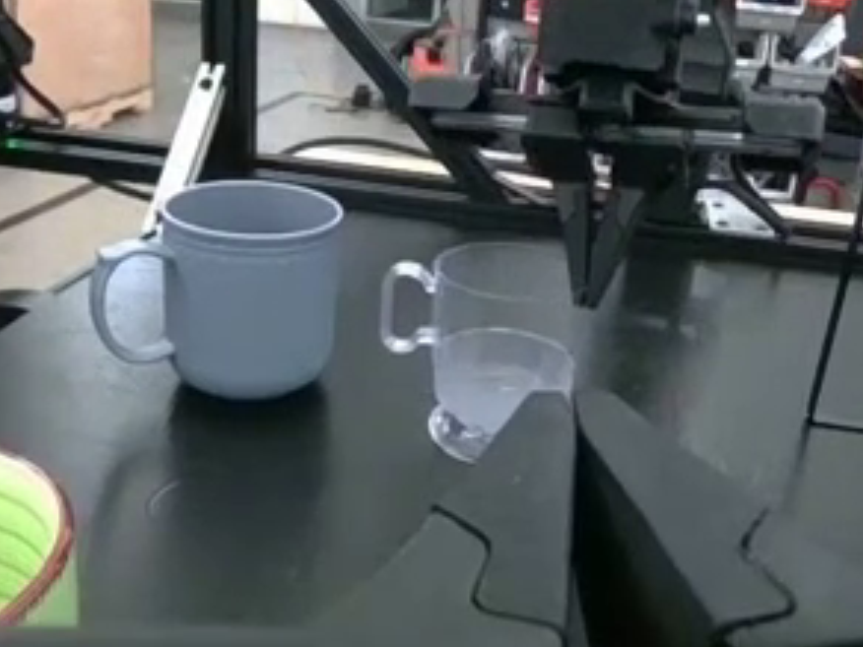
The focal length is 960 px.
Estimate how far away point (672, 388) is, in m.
0.516
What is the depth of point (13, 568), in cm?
22.4
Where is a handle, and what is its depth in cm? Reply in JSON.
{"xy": [143, 353], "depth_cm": 46.5}
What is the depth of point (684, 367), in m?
0.540
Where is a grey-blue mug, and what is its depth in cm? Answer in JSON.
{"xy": [246, 246], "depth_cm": 43.2}
